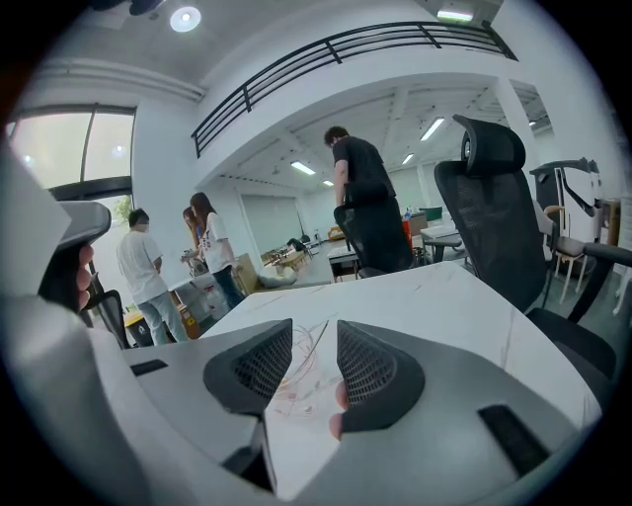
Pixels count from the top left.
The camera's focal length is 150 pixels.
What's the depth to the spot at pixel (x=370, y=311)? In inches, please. 11.4
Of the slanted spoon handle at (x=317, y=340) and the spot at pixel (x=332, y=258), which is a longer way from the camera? spot at pixel (x=332, y=258)
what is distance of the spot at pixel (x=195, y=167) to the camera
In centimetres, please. 208.5
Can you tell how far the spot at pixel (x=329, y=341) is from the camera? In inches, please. 9.7
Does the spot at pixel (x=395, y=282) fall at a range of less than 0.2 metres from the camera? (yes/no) no
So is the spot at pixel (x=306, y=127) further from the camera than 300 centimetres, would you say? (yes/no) no
